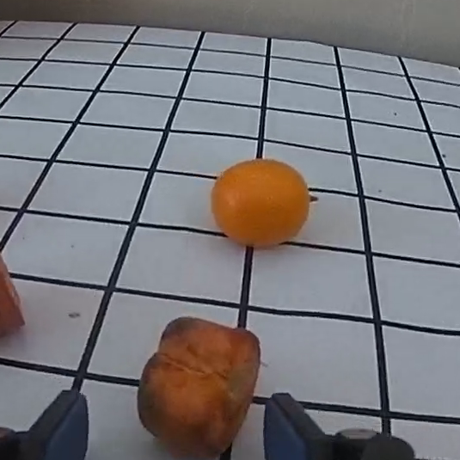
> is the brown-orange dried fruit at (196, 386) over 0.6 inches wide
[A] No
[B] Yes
[B] Yes
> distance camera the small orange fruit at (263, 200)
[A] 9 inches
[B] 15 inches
[A] 9 inches
